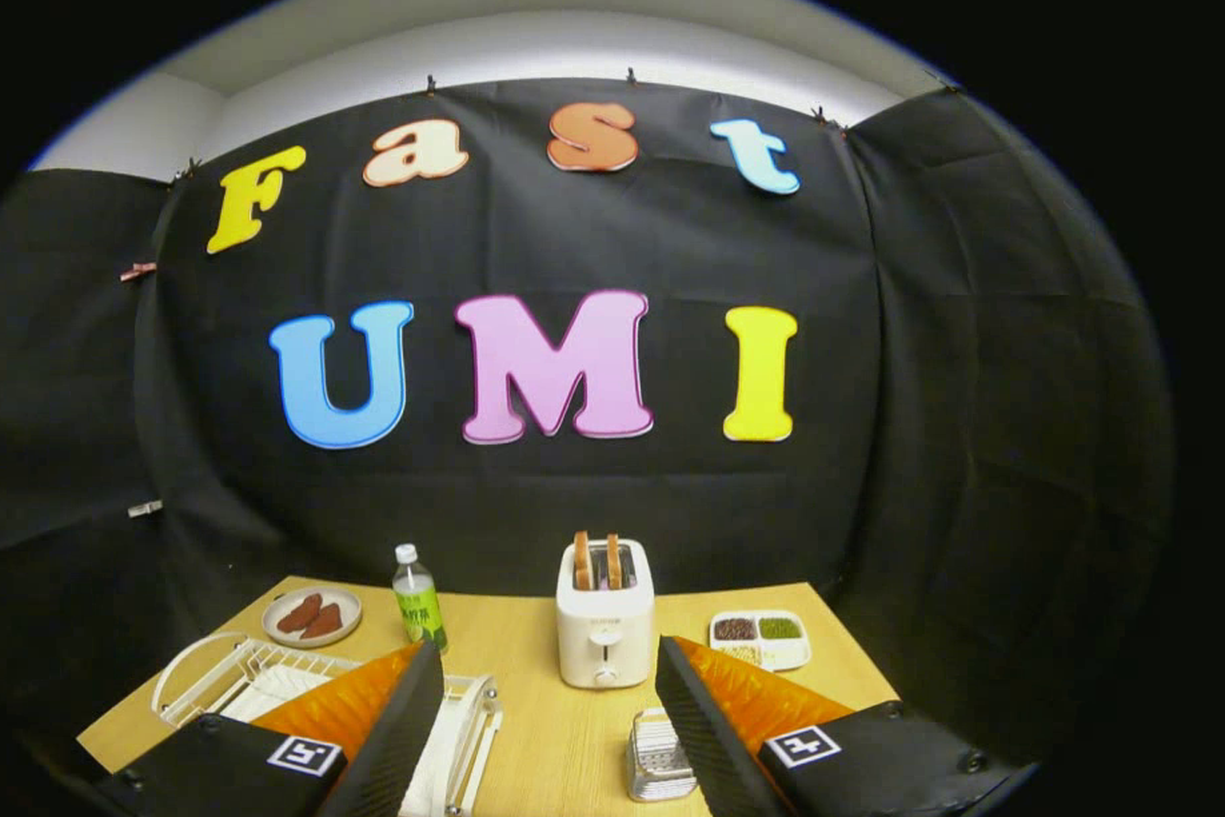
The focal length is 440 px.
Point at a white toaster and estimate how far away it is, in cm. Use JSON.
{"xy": [603, 618], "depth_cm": 48.3}
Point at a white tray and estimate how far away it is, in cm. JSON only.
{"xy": [759, 638], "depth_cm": 57.6}
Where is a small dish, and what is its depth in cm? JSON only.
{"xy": [312, 617], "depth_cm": 65.6}
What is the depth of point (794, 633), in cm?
57.1
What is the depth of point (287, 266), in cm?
68.9
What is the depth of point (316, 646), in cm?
60.4
